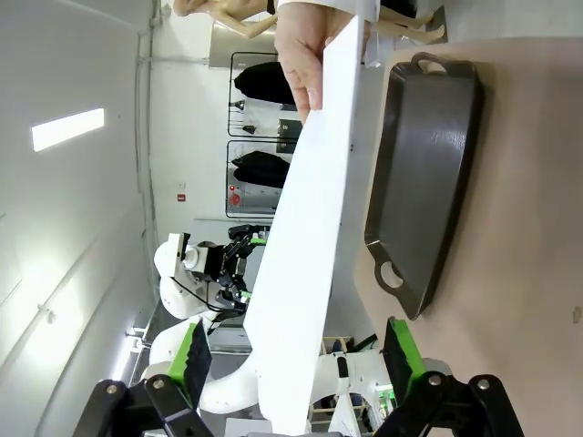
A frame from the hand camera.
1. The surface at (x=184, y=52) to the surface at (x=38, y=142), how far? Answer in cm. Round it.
220
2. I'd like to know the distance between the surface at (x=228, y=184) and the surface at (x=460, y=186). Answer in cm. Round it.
398
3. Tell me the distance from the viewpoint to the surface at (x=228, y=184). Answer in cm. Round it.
419
